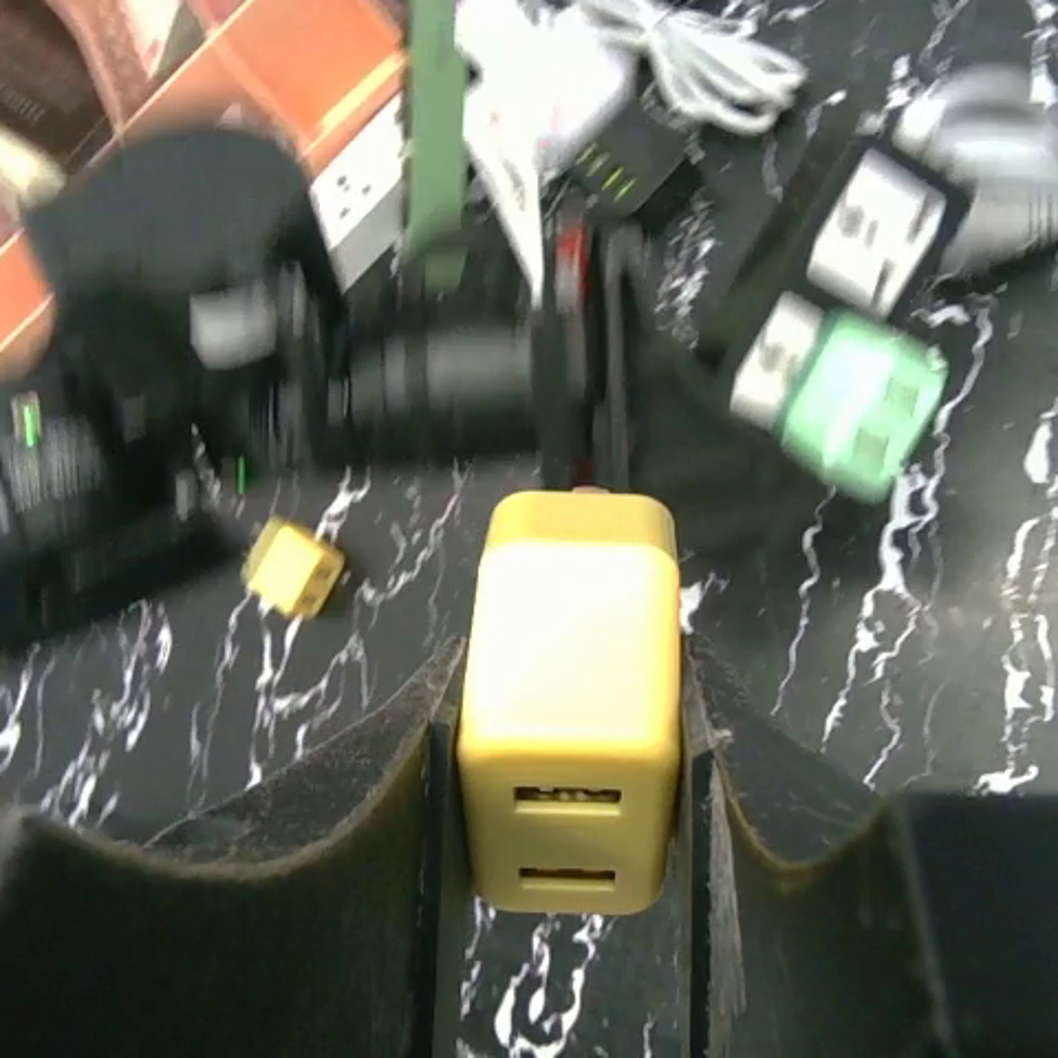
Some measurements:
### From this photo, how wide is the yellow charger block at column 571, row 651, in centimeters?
Approximately 2.5 cm.

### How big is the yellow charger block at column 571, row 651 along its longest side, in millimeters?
Approximately 56 mm.

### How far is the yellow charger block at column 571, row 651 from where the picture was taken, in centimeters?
Approximately 11.7 cm.

